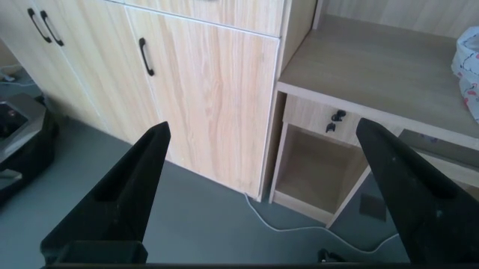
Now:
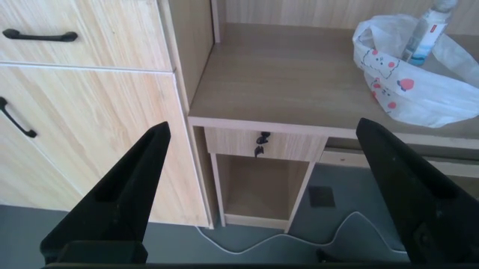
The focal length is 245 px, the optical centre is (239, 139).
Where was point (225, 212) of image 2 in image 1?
[276, 189]
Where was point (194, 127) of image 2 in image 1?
[279, 93]
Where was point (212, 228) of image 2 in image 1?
[259, 200]
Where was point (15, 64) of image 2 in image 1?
[163, 13]
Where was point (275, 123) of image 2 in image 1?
[355, 104]
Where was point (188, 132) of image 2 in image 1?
[273, 96]
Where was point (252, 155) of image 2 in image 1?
[323, 131]
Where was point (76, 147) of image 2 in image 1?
[178, 91]
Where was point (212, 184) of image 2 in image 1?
[273, 156]
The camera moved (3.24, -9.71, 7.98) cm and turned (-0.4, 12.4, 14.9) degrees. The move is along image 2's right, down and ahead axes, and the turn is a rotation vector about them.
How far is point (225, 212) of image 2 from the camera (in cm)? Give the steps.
Same point in image 1: (276, 189)
Lens distortion: small
With the camera's turn undone = (276, 189) rotated by (0.4, -12.4, -14.9) degrees = (234, 182)
Shift in y = 182 − 212 = -30 px
Pixels from centre = 182 − 139 = 43 px
Depth = (focal length × move down − pixels from centre × move ahead) ÷ shift = (245 × (-9.71) − 43 × 7.98) ÷ (-30) = (-2378.95 − 343.14) ÷ (-30) = -2722.09 ÷ (-30) = 90.7 cm
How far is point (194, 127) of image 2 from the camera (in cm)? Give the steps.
Same point in image 1: (279, 93)
Lens distortion: small
With the camera's turn undone = (279, 93) rotated by (0.4, -12.4, -14.9) degrees = (213, 90)
Shift in y = 90 − 127 = -37 px
Pixels from centre = 90 − 139 = -49 px
Depth = (focal length × move down − pixels from centre × move ahead) ÷ shift = (245 × (-9.71) − (-49) × 7.98) ÷ (-37) = (-2378.95 − (-391.02)) ÷ (-37) = -1987.93 ÷ (-37) = 53.7 cm
